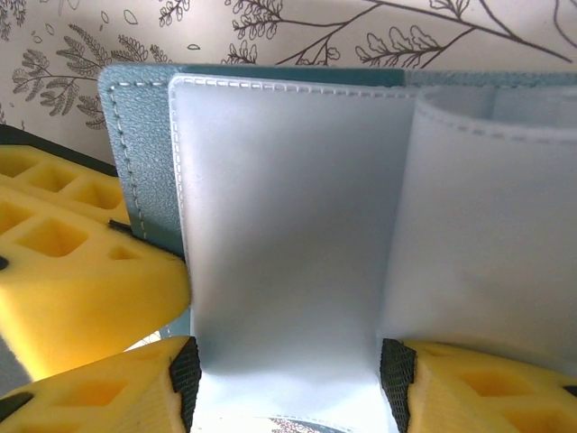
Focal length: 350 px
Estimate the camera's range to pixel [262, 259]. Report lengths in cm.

Around 8.2 cm.

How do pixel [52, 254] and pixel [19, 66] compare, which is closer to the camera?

Pixel [52, 254].

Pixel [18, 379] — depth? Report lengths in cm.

Around 7.1 cm.

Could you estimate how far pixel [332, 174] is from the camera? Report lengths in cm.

Around 7.1 cm.

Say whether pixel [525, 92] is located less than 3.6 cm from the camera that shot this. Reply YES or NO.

NO.

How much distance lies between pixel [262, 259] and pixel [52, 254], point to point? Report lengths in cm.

Around 4.7 cm.

